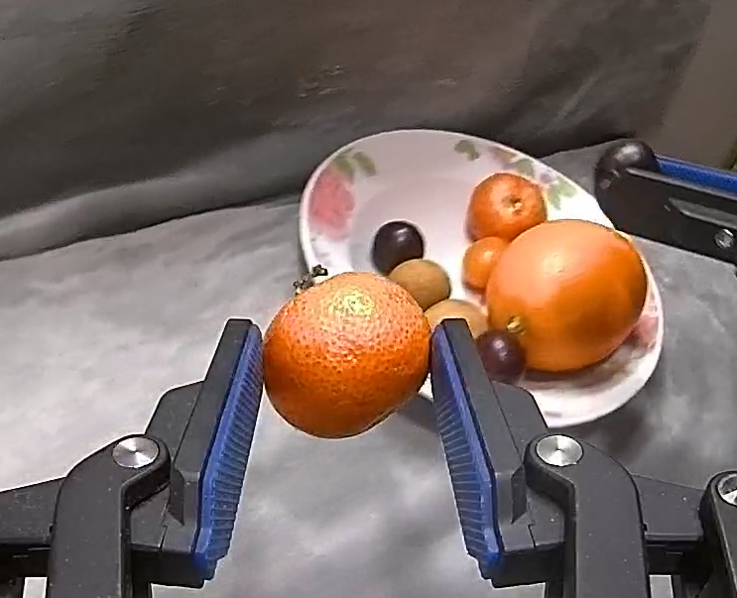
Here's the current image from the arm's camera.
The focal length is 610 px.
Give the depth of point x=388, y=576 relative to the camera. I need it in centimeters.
19.2 centimeters
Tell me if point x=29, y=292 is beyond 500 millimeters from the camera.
no
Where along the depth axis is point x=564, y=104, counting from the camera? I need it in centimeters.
37.6 centimeters
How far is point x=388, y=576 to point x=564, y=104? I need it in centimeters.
31.3 centimeters
